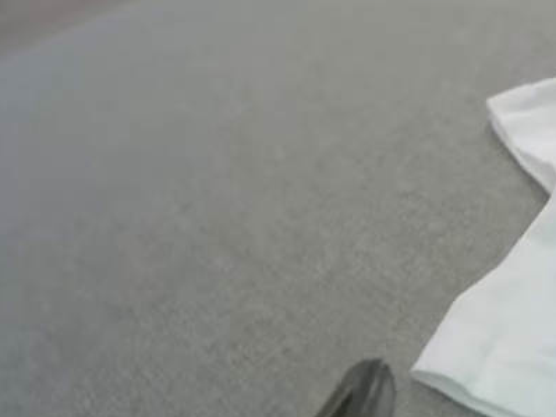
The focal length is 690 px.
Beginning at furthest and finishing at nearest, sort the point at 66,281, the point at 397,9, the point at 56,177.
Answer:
the point at 397,9
the point at 56,177
the point at 66,281

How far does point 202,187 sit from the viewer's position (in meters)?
0.272

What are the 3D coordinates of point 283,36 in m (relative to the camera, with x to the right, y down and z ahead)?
(0.005, -0.080, 0.356)

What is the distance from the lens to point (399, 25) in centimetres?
33.4

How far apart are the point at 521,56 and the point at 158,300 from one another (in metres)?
0.168

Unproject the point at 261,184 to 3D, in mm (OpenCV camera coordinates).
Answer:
(-5, -8, 261)

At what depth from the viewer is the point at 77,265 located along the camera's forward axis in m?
0.265

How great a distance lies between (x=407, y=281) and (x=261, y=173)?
0.085m

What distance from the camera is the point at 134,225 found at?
26.9 cm

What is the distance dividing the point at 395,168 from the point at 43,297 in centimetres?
12.2

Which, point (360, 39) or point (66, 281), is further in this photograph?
point (360, 39)

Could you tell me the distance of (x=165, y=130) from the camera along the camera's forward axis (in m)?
0.314

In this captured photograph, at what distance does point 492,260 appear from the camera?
193 mm

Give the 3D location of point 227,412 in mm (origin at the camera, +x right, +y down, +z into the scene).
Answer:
(-14, 53, 189)

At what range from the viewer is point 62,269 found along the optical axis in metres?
0.266

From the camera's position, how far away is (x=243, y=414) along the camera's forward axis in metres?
0.186

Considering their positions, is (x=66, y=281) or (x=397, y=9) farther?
(x=397, y=9)

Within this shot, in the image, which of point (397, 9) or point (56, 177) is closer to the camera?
point (56, 177)

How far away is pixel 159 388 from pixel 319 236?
65 millimetres

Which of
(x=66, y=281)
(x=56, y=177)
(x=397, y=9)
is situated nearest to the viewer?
(x=66, y=281)

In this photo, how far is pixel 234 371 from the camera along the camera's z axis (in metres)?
0.199

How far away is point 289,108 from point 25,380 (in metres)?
0.137

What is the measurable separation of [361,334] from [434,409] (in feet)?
0.114
